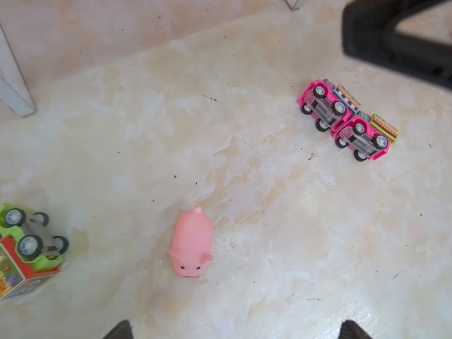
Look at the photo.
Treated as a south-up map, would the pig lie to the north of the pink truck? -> Yes.
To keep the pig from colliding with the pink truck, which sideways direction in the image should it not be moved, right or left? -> Right.
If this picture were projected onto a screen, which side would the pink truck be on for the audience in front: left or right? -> Right.
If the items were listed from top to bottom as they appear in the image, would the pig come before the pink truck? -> No.
